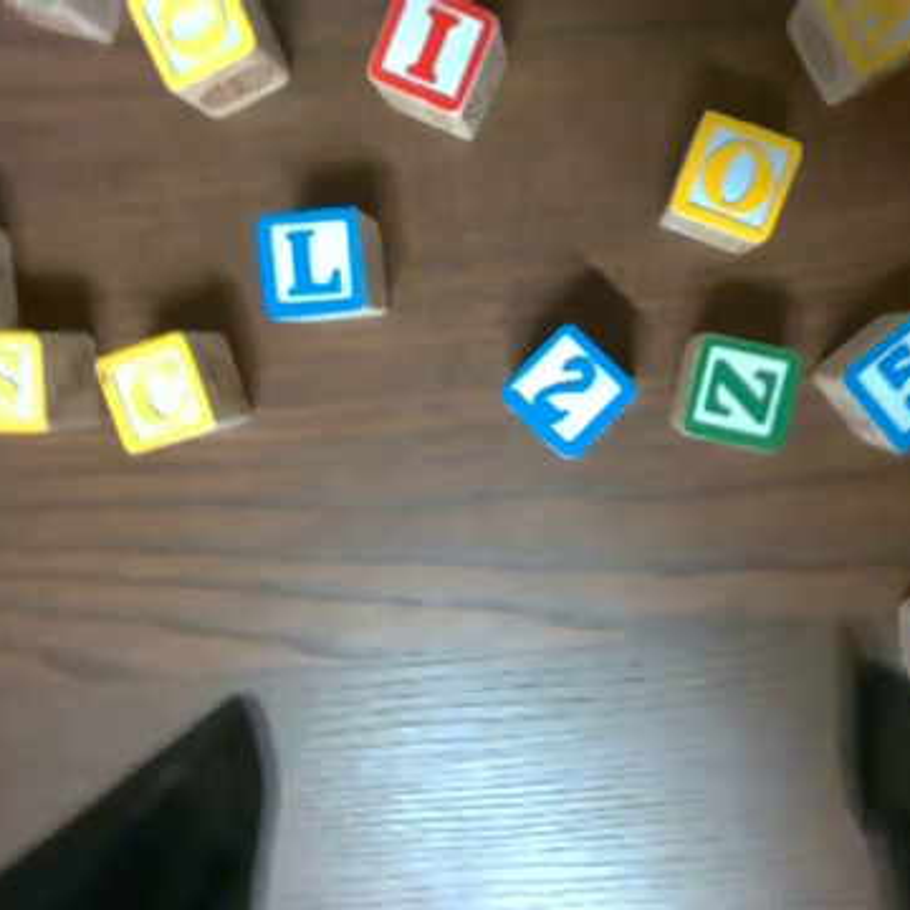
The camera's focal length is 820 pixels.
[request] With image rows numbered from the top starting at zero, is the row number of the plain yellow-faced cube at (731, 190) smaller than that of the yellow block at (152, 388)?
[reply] yes
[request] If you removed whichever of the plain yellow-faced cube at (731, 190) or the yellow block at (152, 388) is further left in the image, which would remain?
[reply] the plain yellow-faced cube
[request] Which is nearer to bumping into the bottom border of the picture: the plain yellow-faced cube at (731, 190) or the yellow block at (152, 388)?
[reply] the yellow block
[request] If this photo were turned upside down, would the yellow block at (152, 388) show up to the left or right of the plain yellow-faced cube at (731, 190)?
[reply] right
